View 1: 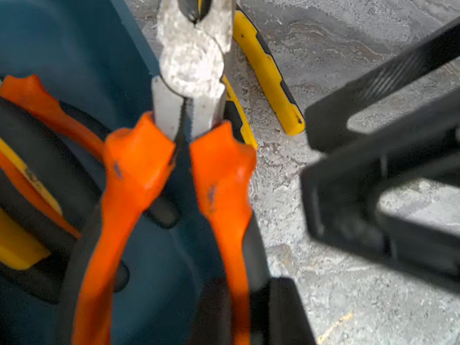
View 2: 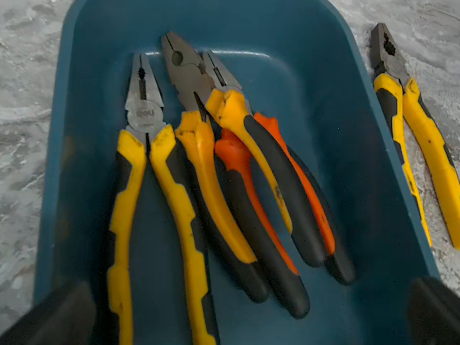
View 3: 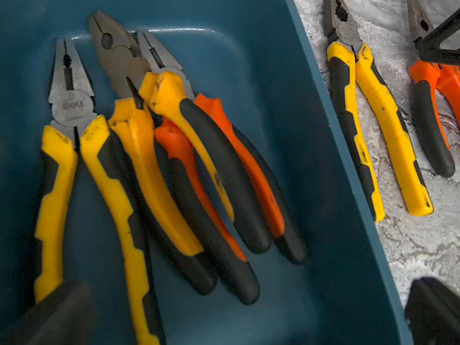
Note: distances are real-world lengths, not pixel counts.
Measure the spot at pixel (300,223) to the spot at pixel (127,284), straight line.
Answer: 96 mm
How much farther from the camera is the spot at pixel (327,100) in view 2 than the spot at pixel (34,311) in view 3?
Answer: 137 mm
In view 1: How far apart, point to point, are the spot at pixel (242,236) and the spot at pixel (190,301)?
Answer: 113 mm
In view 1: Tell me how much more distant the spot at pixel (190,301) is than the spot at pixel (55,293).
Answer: 26 mm
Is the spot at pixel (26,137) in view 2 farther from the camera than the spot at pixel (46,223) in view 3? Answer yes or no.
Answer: yes
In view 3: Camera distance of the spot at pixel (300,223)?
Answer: 207 mm
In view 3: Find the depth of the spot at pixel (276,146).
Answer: 219 mm
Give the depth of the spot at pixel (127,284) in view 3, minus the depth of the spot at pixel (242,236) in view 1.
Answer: 93 mm
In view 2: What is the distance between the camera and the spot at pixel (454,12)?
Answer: 322 mm
